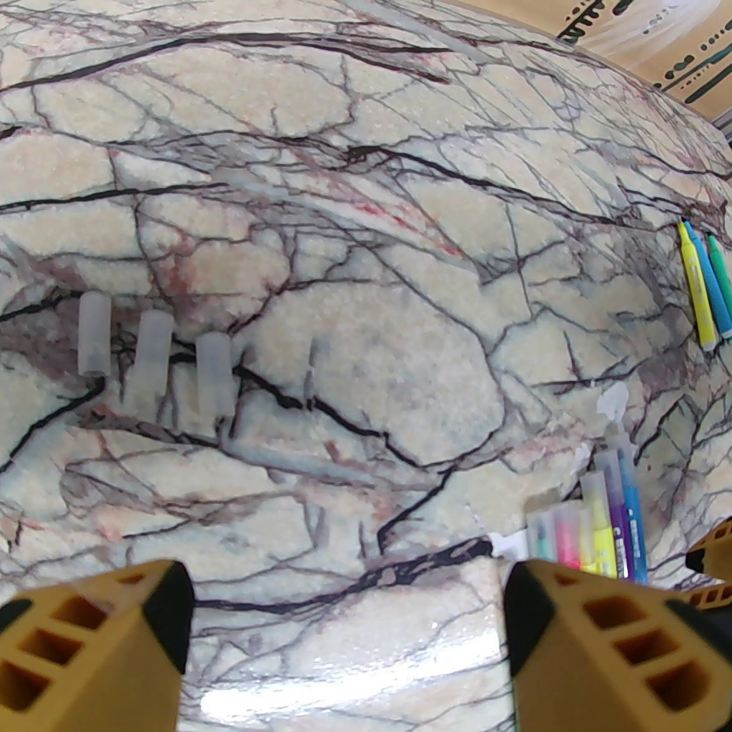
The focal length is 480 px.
**Question:** If I tell a helper to swap the blue pen @ (724,324) with the purple pen @ (607,461), in which direction would they carry the blue pen @ (724,324) across the image, left or right? Return JSON.
**Answer:** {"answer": "left"}

**Question:** If someone looks at this photo as it is, which side, right or left, should they search for the blue pen @ (724,324)? Return JSON.
**Answer:** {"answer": "right"}

**Question:** If you counted objects on each side of the photo's vertical midline, which side's count, right or left, would leave out the purple pen @ (607,461)? Return JSON.
**Answer:** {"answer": "left"}

